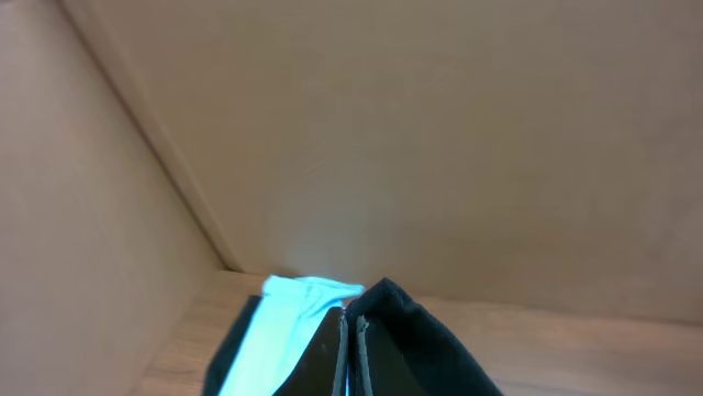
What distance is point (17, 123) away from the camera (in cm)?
48.3

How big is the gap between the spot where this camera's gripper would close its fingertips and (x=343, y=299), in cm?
73.5

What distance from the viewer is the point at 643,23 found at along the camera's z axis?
36.3 cm

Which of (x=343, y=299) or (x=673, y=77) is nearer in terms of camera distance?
(x=673, y=77)

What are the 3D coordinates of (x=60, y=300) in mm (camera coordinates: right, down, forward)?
(-462, 161, 558)

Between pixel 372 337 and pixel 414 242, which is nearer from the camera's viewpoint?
pixel 372 337

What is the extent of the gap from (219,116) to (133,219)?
287 mm

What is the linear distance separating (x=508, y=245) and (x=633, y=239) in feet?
0.605

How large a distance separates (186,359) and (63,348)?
0.225 m

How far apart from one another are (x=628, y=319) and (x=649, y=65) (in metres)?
0.528

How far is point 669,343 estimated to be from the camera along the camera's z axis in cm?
64.2

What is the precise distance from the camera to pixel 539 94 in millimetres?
434

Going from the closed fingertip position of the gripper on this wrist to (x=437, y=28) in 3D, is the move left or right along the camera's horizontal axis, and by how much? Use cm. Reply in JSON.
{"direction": "right", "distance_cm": 9.8}

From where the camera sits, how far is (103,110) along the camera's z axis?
1.964ft

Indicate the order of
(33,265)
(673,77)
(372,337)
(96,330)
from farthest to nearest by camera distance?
1. (96,330)
2. (33,265)
3. (673,77)
4. (372,337)

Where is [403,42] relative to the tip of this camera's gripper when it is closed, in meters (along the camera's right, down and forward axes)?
(0.062, -0.221, 0.331)

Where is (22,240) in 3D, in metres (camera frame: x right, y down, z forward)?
(-0.467, 0.058, 0.500)

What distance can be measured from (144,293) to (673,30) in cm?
90.0

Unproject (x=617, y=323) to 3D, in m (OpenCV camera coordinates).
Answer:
(0.512, 0.241, 0.682)

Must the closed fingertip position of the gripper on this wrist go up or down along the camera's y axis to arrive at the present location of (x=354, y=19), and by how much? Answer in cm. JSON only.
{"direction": "up", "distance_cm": 24.6}

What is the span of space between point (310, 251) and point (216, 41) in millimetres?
445

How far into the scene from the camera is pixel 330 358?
0.215 ft

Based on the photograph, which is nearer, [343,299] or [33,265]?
[33,265]

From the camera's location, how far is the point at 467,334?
2.309 ft

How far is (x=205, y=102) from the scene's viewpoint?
0.556 m

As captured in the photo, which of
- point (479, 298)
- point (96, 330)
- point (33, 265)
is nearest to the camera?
point (33, 265)

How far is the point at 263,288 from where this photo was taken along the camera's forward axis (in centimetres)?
83.0
